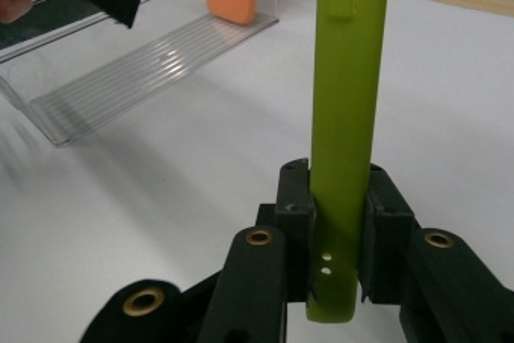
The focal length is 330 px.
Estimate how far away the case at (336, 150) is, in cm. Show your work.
True span ≈ 1.5 cm
Edges: (312, 148), (371, 153)
Span in pixels = √((371 - 312)² + (153 - 148)²) = 59 px
Depth = focal length × true span / span in pixels = 330 × 1.5 / 59 = 8.4 cm
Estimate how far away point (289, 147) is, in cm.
22.3
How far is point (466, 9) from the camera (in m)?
0.318
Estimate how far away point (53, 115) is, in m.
0.286
